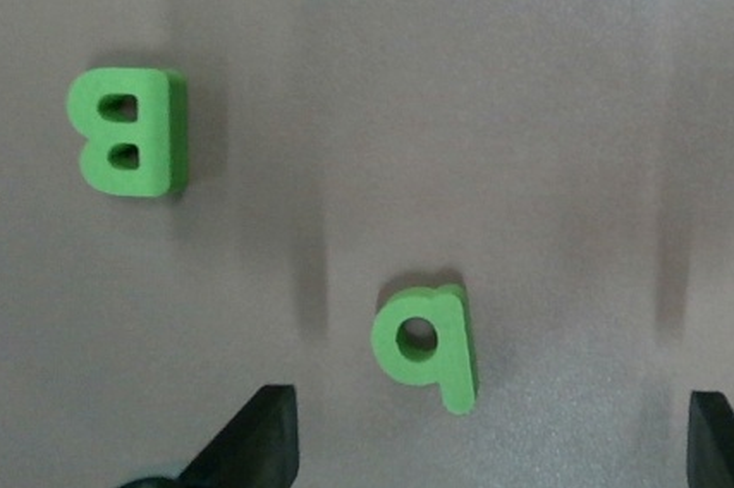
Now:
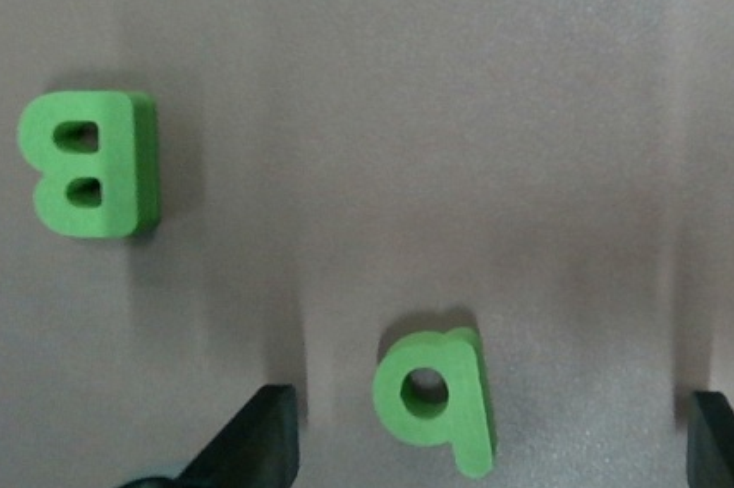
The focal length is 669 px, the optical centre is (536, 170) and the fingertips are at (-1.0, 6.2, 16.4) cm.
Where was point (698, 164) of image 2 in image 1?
[667, 145]
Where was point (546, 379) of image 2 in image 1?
[524, 331]
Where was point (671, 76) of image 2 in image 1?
[640, 69]
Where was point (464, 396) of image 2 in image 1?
[452, 343]
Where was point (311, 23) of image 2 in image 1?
[325, 13]
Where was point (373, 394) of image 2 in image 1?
[372, 339]
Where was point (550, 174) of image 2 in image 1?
[531, 152]
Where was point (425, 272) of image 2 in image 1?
[420, 234]
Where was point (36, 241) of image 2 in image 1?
[80, 197]
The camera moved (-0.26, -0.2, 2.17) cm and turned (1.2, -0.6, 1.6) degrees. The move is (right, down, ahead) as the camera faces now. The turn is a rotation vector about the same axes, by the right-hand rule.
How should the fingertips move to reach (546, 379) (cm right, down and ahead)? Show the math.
Same point in image 1: (524, 331)
Lens distortion: small
Corrected for the turn = (524, 331) rotated by (-1.2, 0.6, -1.6) degrees = (536, 346)
Disparity in y = 346 − 379 = -33 px
Pixels from centre = 346 − 170 = 176 px
Depth = (focal length × move down − pixels from centre × move ahead) ÷ disparity = (669 × (-0.2) − 176 × 2.17) ÷ (-33) = (-133.8 − 381.92) ÷ (-33) = -515.72 ÷ (-33) = 15.6 cm
Right of the camera = (x − centre x) × depth ÷ focal length = (546 − 536) × 15.6 ÷ 669 = 0.2 cm
Down from the camera = (y − centre y) × depth ÷ focal length = (379 − 170) × 15.6 ÷ 669 = 4.9 cm
From the fingertips = (right, down, depth) − fingertips = (0.2, 4.9, 15.6) − (-1.0, 6.2, 16.4) = (1.2, -1.3, -0.8) cm
Would closing now pinch that exact spot? maybe
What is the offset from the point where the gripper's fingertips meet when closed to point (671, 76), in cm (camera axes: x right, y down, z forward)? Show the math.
Same point in image 1: (640, 69)
Lens distortion: small
Corrected for the turn = (640, 69) rotated by (-1.2, 0.6, -1.6) degrees = (644, 80)
Disparity in x = 644 − 671 = -27 px
Pixels from centre = 644 − 536 = 108 px
Depth = (focal length × move right − pixels from centre × move ahead) ÷ disparity = (669 × (-0.26) − 108 × 2.17) ÷ (-27) = (-173.94 − 234.36) ÷ (-27) = -408.3 ÷ (-27) = 15.1 cm
Right of the camera = (x − centre x) × depth ÷ focal length = (671 − 536) × 15.1 ÷ 669 = 3.0 cm
Down from the camera = (y − centre y) × depth ÷ focal length = (76 − 170) × 15.1 ÷ 669 = -2.1 cm
From the fingertips = (right, down, depth) − fingertips = (3.0, -2.1, 15.1) − (-1.0, 6.2, 16.4) = (4.0, -8.3, -1.3) cm
Would closing now pinch that exact spot? no
